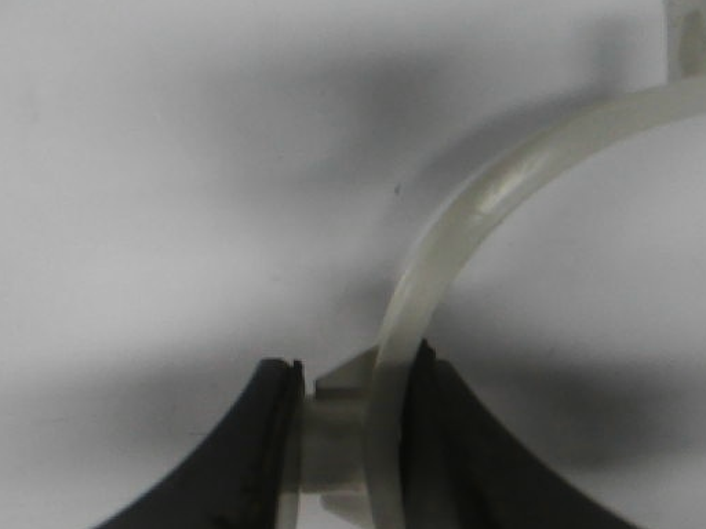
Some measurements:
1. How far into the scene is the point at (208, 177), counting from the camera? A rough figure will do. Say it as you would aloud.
fifteen centimetres
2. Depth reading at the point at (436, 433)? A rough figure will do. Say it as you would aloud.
ten centimetres
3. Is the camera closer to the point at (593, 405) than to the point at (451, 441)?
no
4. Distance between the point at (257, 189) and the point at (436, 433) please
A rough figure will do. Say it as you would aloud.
seven centimetres
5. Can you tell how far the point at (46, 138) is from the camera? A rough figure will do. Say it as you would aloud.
fourteen centimetres
